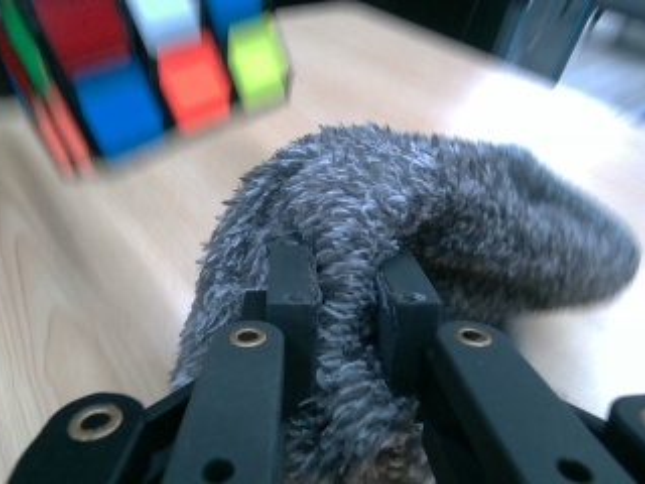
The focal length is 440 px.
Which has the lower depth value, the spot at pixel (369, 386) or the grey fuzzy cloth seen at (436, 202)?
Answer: The spot at pixel (369, 386).
